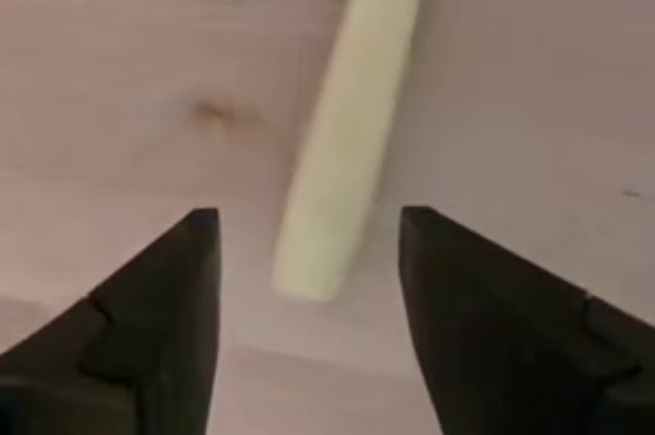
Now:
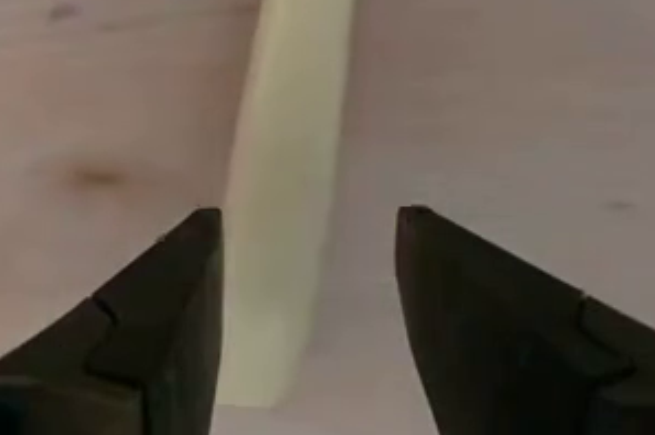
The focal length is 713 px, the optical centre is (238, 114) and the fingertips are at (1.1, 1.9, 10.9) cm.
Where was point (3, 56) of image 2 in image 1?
[155, 13]
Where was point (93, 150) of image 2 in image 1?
[213, 91]
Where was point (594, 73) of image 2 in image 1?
[624, 79]
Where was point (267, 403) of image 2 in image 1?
[323, 298]
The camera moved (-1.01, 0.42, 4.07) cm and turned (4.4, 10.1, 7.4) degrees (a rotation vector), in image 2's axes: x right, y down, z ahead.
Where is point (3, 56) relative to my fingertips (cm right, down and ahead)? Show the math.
Match in image 1: (155, 13)
Lens distortion: small
Without the rotation = (155, 13) rotated by (-4.4, -10.1, -7.4) degrees = (16, 86)
Parallax in y = 86 - 56 = 30 px
Pixels from centre = 86 - 114 = -28 px
Depth = (focal length * move down - pixels from centre * move ahead) / parallax = (713 * 0.42 - (-28) * 4.07) / 30 = (299.46 - (-113.96)) / 30 = 413.42 / 30 = 13.8 cm
Right of the camera = (x - centre x) * depth / focal length = (3 - 238) * 13.8 / 713 = -4.5 cm
Down from the camera = (y - centre y) * depth / focal length = (56 - 114) * 13.8 / 713 = -1.1 cm
From the fingertips = (right, down, depth) - fingertips = (-4.5, -1.1, 13.8) - (1.1, 1.9, 10.9) = (-5.6, -3.0, 2.9) cm
Between the fingers? no
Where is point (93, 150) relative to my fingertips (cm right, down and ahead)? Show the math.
Match in image 1: (213, 91)
Lens distortion: small
Without the rotation = (213, 91) rotated by (-4.4, -10.1, -7.4) degrees = (86, 158)
Parallax in y = 158 - 150 = 8 px, too small to triangulate
Estimated depth: about 13.7 cm
Right of the camera = (x - centre x) * depth / focal length = (93 - 238) * 13.7 / 713 = -2.8 cm
Down from the camera = (y - centre y) * depth / focal length = (150 - 114) * 13.7 / 713 = 0.7 cm
From the fingertips = (right, down, depth) - fingertips = (-2.8, 0.7, 13.7) - (1.1, 1.9, 10.9) = (-3.9, -1.2, 2.8) cm
Between the fingers? no
